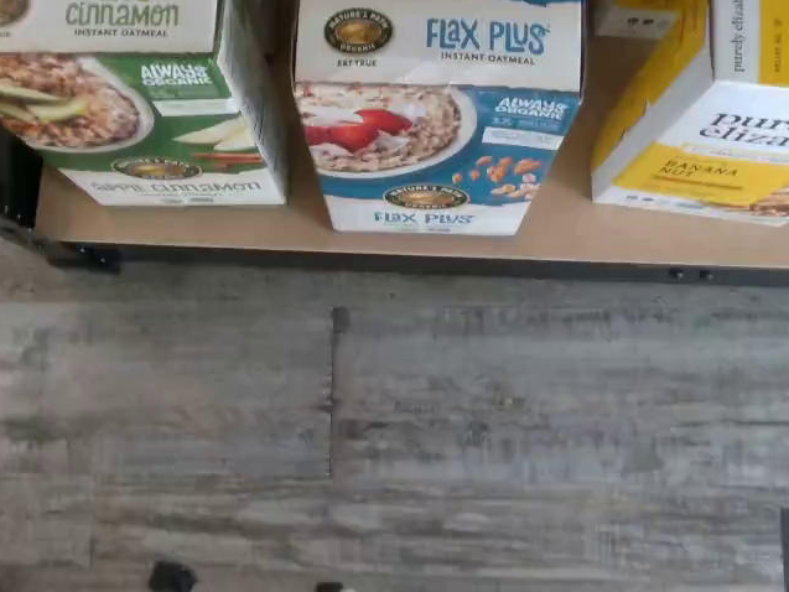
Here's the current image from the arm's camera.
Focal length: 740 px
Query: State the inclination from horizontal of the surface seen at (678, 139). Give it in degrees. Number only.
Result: 88
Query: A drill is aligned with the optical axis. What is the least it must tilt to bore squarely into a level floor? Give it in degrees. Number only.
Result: 7
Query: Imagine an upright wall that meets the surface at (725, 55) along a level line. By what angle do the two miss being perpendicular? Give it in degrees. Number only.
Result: 8
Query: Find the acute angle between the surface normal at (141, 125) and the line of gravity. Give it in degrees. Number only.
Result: 85
